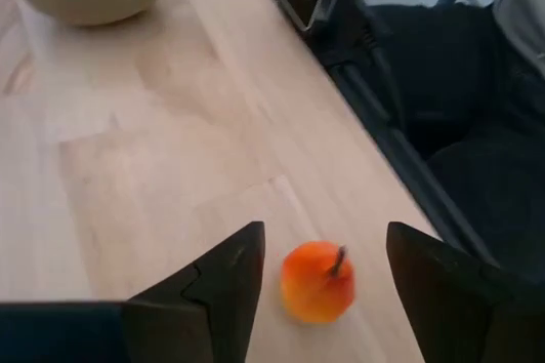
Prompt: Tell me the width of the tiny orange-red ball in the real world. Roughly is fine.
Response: 3 centimetres

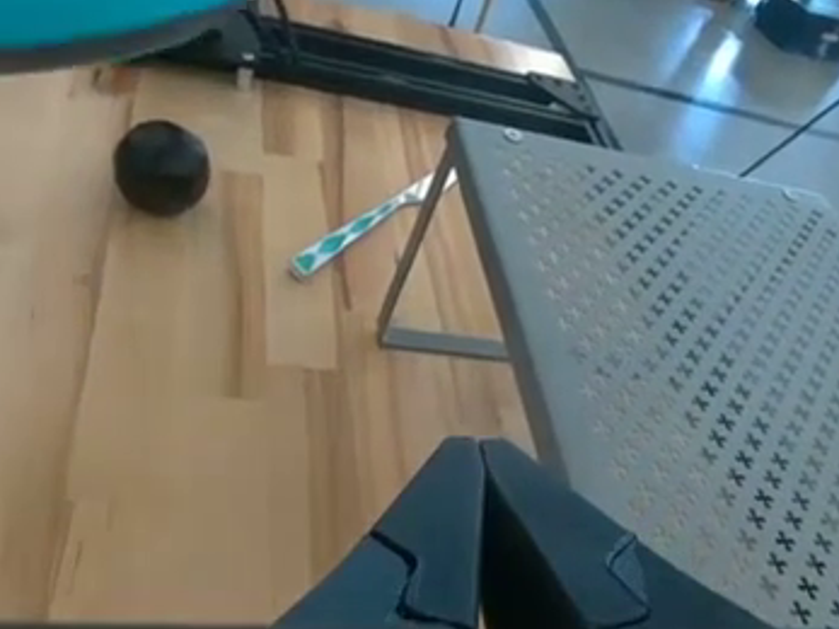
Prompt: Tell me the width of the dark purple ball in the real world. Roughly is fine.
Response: 6 centimetres

